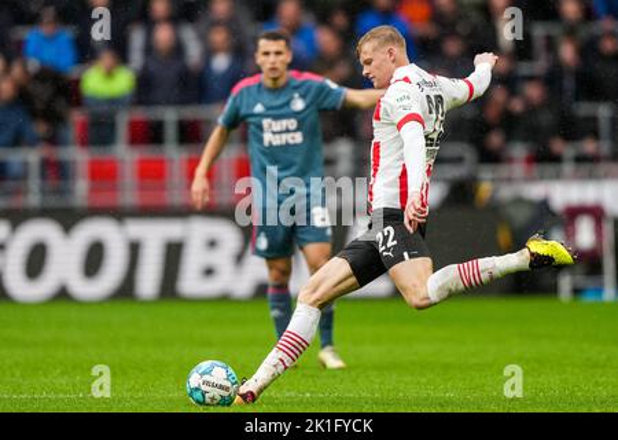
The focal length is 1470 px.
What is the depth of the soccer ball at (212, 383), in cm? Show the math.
Opposite edges: (186, 383), (239, 383)
Physical size: about 33.7 cm
Size in pixels = 239 - 186 = 53 px
Distance from the camera = focal length * physical size / size in pixels = 1470 * 33.7 / 53 = 934.7 cm
